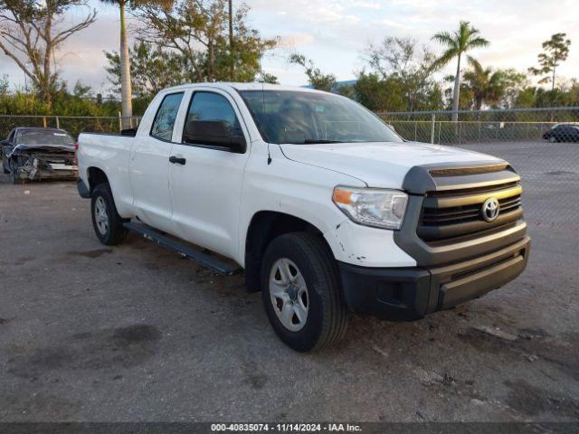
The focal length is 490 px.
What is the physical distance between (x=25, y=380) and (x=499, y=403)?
2.95 meters

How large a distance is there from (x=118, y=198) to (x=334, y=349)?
11.5 feet

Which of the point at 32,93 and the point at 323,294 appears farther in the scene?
the point at 32,93

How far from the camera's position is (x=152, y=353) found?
3.47 metres

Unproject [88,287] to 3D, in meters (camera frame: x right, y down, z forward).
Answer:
(-2.01, 0.71, 4.83)

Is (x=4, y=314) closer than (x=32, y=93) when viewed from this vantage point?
Yes

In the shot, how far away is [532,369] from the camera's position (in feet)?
10.8

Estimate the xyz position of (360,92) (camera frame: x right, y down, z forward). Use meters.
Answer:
(5.59, -9.79, 38.16)

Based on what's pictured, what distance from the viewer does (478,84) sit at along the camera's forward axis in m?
47.7

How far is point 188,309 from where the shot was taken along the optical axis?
4.29 meters

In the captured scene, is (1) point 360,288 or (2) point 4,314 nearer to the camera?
(1) point 360,288

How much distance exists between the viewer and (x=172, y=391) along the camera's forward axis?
299 cm

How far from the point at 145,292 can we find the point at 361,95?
35796 millimetres

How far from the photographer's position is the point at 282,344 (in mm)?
3613

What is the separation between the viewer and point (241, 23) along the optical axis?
27672 millimetres

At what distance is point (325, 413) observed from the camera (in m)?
2.78

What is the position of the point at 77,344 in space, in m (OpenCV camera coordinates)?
(-1.58, 0.95, 3.61)

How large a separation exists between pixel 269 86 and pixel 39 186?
34.2 ft

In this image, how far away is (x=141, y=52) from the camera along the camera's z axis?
104 feet

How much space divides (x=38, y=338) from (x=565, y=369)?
381 centimetres

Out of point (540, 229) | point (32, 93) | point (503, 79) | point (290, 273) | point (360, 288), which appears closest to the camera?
point (360, 288)

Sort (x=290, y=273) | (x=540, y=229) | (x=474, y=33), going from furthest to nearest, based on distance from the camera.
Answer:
(x=474, y=33), (x=540, y=229), (x=290, y=273)

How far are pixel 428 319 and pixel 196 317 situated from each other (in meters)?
1.95
